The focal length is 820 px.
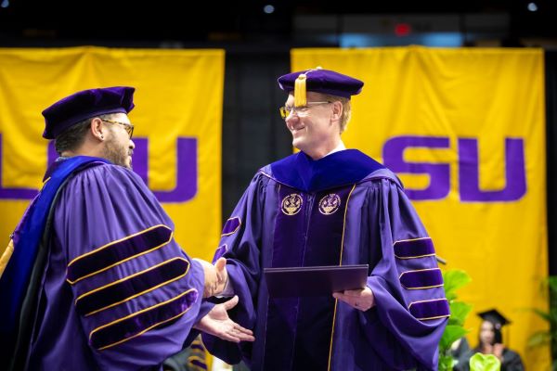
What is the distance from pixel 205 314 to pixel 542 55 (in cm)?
611

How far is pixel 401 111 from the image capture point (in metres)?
8.31

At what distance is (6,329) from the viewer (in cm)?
296

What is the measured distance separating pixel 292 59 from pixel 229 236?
4.71 meters

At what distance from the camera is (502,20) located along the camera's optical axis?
10.0 m

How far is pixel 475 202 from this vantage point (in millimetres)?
8367

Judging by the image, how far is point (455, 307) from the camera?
17.9 feet

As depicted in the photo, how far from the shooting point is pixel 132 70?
826cm

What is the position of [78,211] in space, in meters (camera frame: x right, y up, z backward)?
(-0.73, -0.10, -3.00)

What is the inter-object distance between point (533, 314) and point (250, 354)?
17.6 ft

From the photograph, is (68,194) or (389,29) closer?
(68,194)

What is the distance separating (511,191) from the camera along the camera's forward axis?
27.6ft

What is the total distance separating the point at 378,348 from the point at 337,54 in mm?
5160

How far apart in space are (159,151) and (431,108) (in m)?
2.79

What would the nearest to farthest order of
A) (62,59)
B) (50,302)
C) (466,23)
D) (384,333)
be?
(50,302) → (384,333) → (62,59) → (466,23)

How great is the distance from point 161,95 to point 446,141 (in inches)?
115

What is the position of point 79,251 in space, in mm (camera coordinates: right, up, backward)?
(-713, -238, -2939)

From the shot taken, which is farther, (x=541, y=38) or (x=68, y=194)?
(x=541, y=38)

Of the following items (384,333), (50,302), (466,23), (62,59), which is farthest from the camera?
(466,23)

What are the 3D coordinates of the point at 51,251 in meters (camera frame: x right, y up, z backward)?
(-0.84, -0.25, -3.04)

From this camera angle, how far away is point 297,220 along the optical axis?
3.79 meters

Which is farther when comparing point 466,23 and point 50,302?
point 466,23

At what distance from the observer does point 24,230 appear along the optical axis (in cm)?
307
